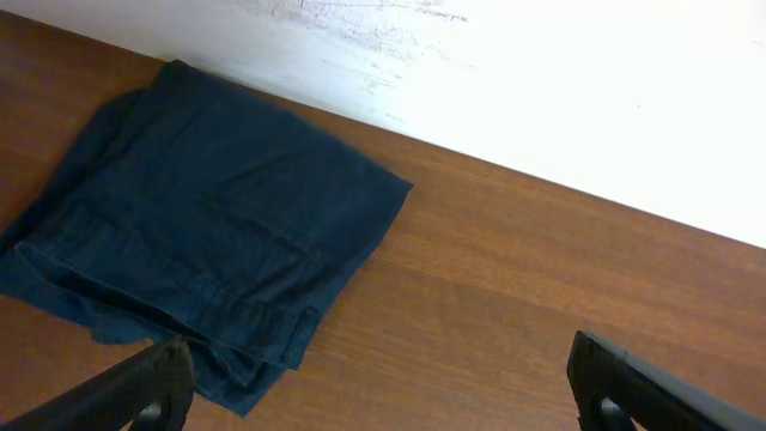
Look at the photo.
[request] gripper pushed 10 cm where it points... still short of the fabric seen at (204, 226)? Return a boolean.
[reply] True
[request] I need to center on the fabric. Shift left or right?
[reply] Left.
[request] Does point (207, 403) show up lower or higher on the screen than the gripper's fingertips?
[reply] Lower.
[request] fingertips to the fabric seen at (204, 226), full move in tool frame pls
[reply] 15.9 cm left / 8.6 cm down / 23.0 cm forward.
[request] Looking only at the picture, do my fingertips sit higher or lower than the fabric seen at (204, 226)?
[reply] Lower.
